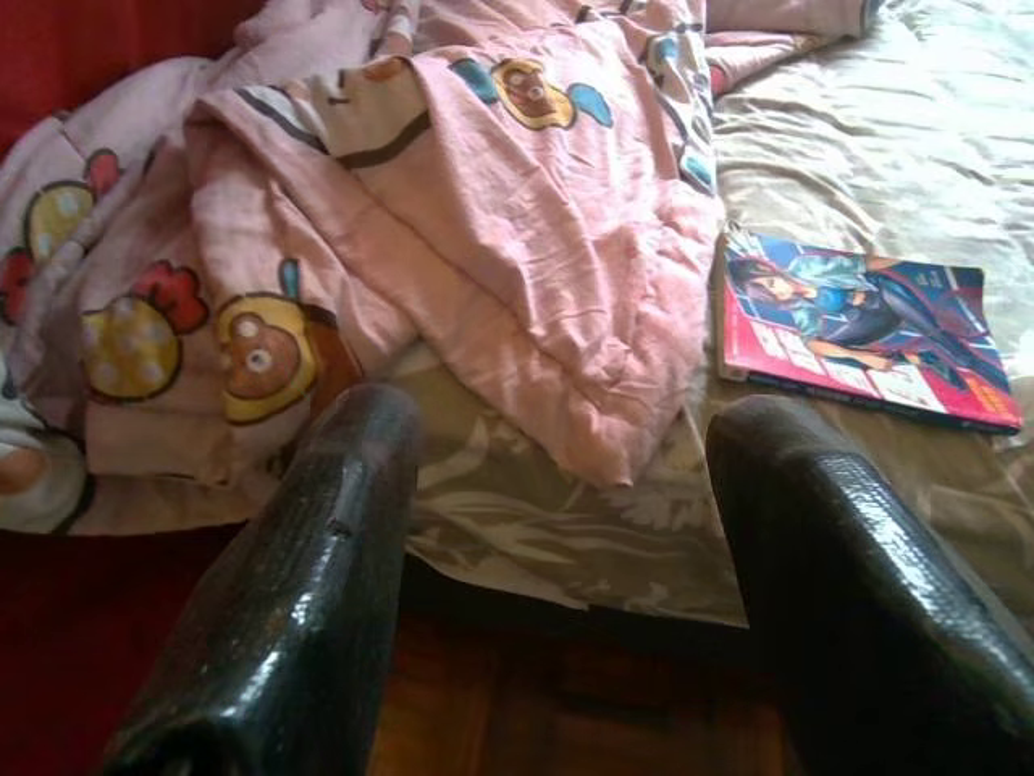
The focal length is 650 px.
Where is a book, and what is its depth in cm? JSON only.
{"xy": [865, 324], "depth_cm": 51.0}
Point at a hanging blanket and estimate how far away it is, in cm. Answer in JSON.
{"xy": [487, 243], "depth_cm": 44.7}
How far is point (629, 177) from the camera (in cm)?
55.6
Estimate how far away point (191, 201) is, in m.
0.440
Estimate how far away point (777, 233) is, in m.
0.582
